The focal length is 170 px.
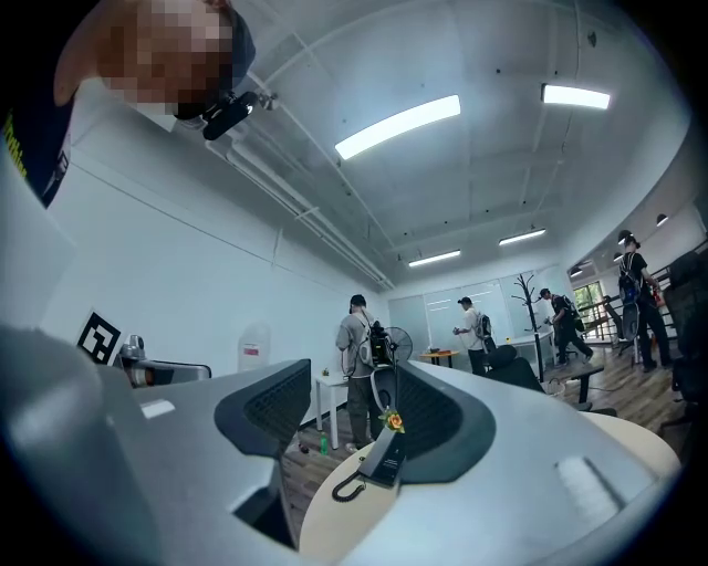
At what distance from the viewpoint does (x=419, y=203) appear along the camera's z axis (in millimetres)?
3168

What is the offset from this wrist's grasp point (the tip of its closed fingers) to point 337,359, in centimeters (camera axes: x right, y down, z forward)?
(-26.0, 132.0, 261.5)

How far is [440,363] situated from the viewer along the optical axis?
367.1 centimetres

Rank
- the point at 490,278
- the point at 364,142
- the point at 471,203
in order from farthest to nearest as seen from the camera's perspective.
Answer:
the point at 490,278 > the point at 471,203 > the point at 364,142

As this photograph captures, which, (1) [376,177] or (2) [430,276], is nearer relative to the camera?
(1) [376,177]

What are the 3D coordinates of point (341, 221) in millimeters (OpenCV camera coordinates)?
(-262, -1272, 3492)

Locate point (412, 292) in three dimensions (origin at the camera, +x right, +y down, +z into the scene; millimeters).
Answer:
(1730, 354, 4773)

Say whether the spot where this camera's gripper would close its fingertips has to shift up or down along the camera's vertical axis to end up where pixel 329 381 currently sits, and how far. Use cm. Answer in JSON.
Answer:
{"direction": "down", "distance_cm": 106.2}

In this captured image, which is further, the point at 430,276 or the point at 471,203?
the point at 430,276

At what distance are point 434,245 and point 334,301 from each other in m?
3.149

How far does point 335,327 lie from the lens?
2.901 metres

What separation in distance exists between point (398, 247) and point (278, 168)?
3.236 m

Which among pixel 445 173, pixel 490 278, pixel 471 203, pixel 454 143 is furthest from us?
pixel 490 278

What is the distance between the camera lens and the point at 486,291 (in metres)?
3.723

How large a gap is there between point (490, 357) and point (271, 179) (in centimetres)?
256.4

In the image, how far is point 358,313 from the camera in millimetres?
1807

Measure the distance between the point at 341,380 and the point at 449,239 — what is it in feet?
13.776

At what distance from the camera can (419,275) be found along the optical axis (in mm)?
4784

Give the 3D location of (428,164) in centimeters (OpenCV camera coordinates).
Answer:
(124.7, -193.1, 230.9)

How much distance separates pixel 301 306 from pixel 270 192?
5.077ft

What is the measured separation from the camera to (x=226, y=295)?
144.1 cm

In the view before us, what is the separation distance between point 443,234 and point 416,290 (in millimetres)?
1753

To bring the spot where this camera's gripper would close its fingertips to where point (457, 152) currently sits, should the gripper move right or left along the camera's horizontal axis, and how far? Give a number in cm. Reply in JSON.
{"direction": "right", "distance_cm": 166.8}

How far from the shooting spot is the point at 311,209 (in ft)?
6.408

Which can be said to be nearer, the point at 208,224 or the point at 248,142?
the point at 208,224

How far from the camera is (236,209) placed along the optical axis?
5.542ft

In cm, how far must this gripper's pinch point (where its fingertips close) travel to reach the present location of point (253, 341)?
164.8
